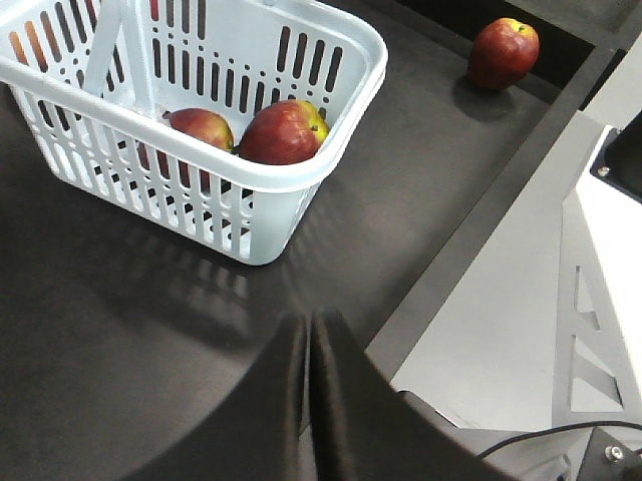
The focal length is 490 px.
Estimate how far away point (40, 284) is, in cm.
39.0
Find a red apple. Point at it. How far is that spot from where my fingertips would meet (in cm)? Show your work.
Where the fingertips would meet: at (312, 341), depth ≈ 12.0 cm
Red apple: at (505, 54), depth ≈ 57.6 cm
Forward = object depth - fingertip depth = 57.6 - 12.0 = 45.6 cm
Right of the fingertips ≈ 22.4 cm
Down from the fingertips ≈ -22.0 cm
Straight-line distance = √(forward² + right² + down²) = √(45.6² + 22.4² + (-22.0)²) = 55.4 cm
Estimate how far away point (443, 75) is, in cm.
63.7
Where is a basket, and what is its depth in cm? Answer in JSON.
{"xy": [94, 70], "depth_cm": 42.5}
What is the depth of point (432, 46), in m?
0.672
